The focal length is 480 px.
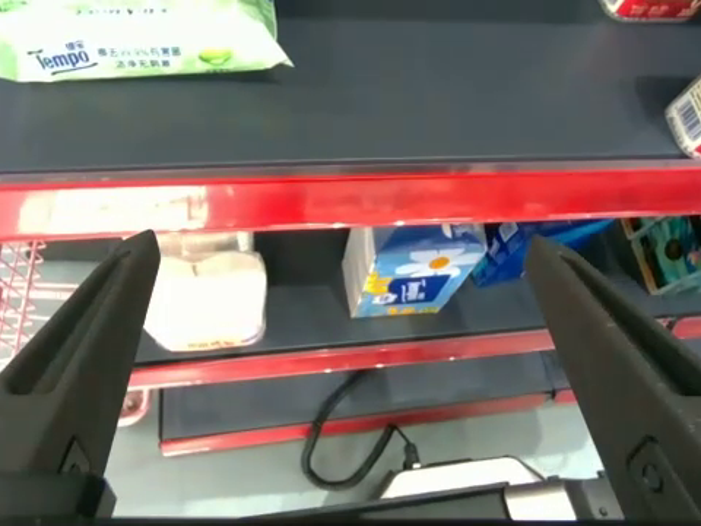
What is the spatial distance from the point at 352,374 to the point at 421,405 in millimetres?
159

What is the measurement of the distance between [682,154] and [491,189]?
148mm

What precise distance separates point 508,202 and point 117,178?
0.275 m

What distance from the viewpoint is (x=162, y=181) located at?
30.5 centimetres

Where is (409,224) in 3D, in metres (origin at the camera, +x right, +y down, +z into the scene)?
(0.043, -0.028, 0.360)

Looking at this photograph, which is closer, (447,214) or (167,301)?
(447,214)

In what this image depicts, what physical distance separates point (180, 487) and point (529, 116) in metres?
1.030

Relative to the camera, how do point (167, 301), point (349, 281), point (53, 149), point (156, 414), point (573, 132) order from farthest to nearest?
point (156, 414), point (349, 281), point (167, 301), point (573, 132), point (53, 149)

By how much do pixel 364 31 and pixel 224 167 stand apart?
0.556 feet

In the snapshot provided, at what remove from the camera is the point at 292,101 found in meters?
0.344

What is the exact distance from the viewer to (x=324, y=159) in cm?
32.7

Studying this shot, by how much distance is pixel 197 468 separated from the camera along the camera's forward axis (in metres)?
1.045

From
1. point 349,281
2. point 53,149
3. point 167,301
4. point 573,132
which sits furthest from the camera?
point 349,281

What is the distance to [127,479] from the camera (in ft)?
3.310

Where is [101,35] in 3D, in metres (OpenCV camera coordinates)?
(-0.160, -0.146, 0.294)

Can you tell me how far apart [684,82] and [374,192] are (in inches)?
10.85

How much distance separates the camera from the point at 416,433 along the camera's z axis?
44.57 inches

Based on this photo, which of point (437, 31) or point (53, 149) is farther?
point (437, 31)

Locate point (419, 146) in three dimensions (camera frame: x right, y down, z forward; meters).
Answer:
(0.048, -0.081, 0.343)

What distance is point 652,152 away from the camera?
37.2 centimetres

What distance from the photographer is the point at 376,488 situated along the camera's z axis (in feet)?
3.552

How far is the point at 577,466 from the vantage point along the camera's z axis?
1.175 metres

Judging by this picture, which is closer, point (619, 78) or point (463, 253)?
point (619, 78)
